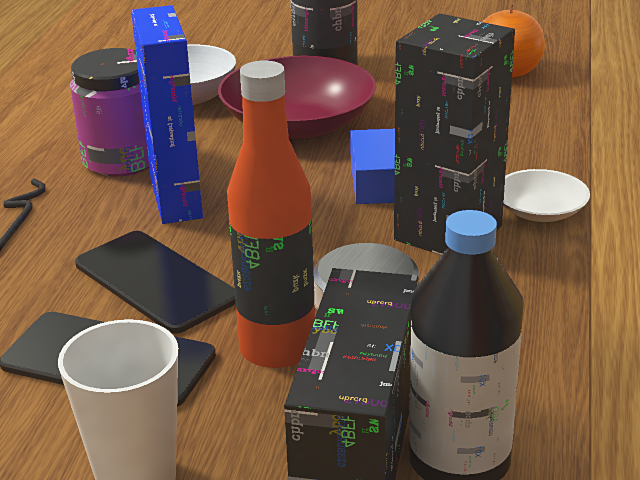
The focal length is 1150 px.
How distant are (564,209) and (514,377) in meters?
0.361

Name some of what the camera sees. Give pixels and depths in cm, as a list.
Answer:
- phone [157, 281]: 96.3 cm
- bottle [464, 358]: 69.8 cm

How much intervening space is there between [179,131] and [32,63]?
0.454m

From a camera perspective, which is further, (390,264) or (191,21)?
(191,21)

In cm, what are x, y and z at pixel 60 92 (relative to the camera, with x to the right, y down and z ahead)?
(-29.7, -16.9, 131.6)

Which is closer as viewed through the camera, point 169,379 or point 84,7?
point 169,379

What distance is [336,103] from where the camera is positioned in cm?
125.3

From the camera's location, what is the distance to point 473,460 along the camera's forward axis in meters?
0.742

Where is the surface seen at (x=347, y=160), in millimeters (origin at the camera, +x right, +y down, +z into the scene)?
(28, -80, 1156)

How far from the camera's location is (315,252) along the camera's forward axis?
1.010 metres

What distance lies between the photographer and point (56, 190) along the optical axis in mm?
1119

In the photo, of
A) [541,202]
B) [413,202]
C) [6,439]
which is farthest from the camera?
[541,202]

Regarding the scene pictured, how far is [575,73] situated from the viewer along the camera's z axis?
1324 millimetres

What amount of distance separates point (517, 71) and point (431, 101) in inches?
15.35

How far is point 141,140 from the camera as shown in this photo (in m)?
1.124

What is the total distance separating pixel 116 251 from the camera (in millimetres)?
1005

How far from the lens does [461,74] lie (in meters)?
0.904

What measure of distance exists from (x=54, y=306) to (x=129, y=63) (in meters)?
0.278
